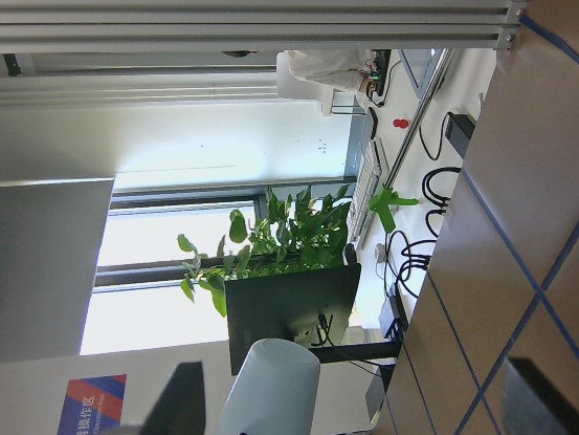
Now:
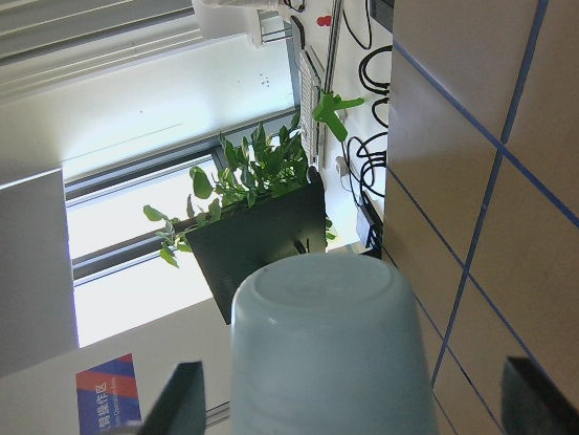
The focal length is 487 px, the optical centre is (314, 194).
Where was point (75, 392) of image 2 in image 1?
[63, 398]
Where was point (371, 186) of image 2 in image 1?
[405, 282]
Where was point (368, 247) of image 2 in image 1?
[386, 338]
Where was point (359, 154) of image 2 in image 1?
[403, 253]
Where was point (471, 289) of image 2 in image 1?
[482, 413]
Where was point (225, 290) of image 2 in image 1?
[242, 342]
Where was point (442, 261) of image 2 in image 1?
[459, 377]
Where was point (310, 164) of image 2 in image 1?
[349, 241]
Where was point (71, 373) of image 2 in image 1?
[65, 378]
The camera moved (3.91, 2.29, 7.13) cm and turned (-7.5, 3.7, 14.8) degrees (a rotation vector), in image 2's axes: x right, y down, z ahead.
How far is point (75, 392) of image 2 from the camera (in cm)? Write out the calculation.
In image 1: (63, 398)
Lens distortion: small
Without the rotation = (63, 398) rotated by (7.5, -3.7, -14.8) degrees = (89, 391)
Parallax in x = 89 - 75 = 14 px
Pixels from centre = 89 - 314 = -225 px
Depth = (focal length * move right - pixels from centre * move ahead) / parallax = (487 * 3.91 - (-225) * 7.13) / 14 = (1904.17 - (-1604.25)) / 14 = 3508.42 / 14 = 250.6 cm
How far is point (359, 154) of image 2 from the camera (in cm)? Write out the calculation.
In image 1: (403, 253)
Lens distortion: small
Without the rotation = (403, 253) rotated by (7.5, -3.7, -14.8) degrees = (375, 169)
Parallax in x = 375 - 359 = 16 px
Pixels from centre = 375 - 314 = 61 px
Depth = (focal length * move right - pixels from centre * move ahead) / parallax = (487 * 3.91 - 61 * 7.13) / 16 = (1904.17 - 434.93) / 16 = 1469.24 / 16 = 91.8 cm
